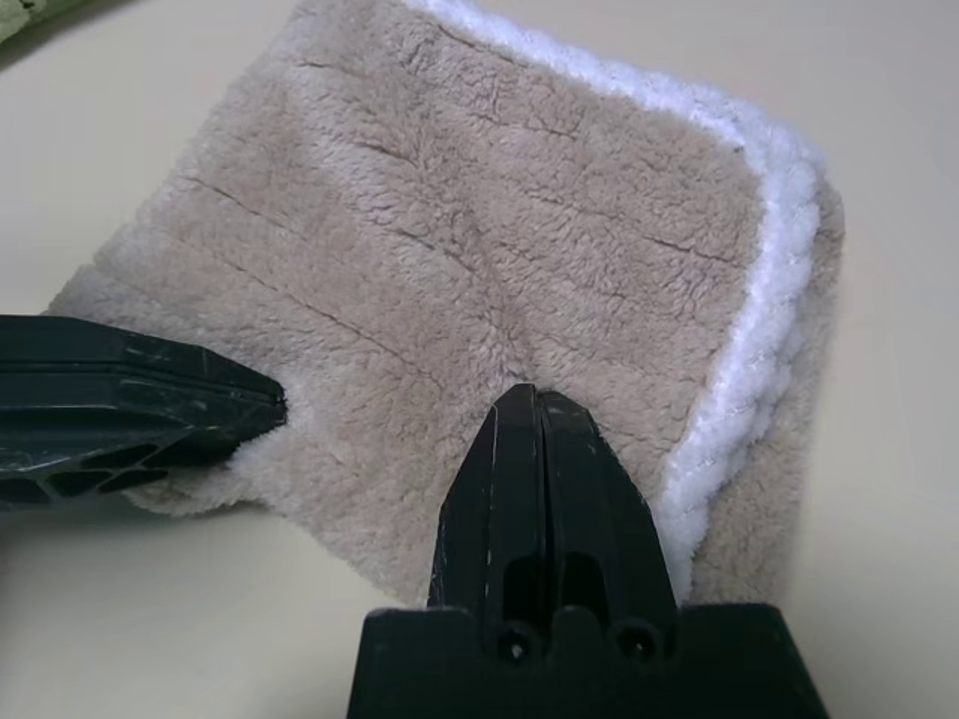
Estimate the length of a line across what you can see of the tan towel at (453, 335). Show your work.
Actual span ≈ 13.6 cm
Edge pixels: (370, 578), (554, 42)
Span in pixels = √((554 − 370)² + (578 − 42)²) = 567 px
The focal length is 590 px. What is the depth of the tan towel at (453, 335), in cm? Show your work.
Distance from the camera = focal length × actual span ÷ span in pixels = 590 × 13.6 ÷ 567 = 14.2 cm
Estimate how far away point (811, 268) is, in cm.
12.5
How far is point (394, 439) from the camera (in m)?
0.126
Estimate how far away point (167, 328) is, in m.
0.134
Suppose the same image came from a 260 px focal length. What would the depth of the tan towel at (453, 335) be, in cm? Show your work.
Distance from the camera = focal length × actual span ÷ span in pixels = 260 × 13.6 ÷ 567 = 6.2 cm
